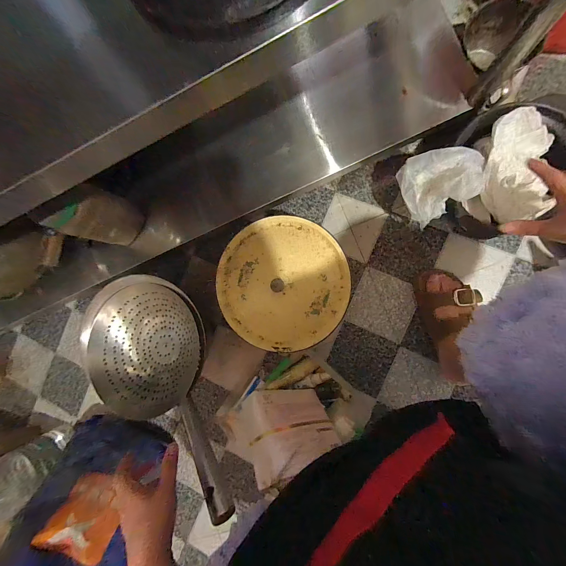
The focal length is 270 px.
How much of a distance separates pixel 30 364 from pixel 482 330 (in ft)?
3.490

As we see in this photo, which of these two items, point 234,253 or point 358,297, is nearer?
point 234,253

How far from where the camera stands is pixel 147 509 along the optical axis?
343 millimetres

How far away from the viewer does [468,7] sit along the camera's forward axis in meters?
0.606

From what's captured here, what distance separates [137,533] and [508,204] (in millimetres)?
753

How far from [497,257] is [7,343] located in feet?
4.639

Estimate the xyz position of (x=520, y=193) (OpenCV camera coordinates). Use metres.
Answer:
(0.419, -0.159, 0.475)

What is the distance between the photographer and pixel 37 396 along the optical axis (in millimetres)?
754

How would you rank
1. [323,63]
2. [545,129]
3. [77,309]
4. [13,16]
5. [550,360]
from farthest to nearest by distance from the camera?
[323,63] > [77,309] > [13,16] > [545,129] > [550,360]

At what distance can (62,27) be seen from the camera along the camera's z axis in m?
0.592

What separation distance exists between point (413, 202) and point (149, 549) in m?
0.651

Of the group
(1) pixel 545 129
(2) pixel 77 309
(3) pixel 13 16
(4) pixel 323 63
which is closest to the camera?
(1) pixel 545 129

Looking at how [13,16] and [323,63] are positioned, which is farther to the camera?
[323,63]

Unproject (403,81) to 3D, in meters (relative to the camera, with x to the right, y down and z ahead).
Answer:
(0.391, -0.655, 0.874)

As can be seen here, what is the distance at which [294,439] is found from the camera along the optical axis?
449 mm

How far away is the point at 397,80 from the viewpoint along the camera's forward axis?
888 mm

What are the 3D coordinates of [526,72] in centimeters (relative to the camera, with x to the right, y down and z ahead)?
(53.5, -46.2, 59.0)

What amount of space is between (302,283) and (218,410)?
40.9cm

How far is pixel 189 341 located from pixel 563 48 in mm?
978

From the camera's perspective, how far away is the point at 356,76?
3.157 feet

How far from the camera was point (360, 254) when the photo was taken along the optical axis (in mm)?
634

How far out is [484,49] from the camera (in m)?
0.584

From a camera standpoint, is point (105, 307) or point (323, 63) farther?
point (323, 63)
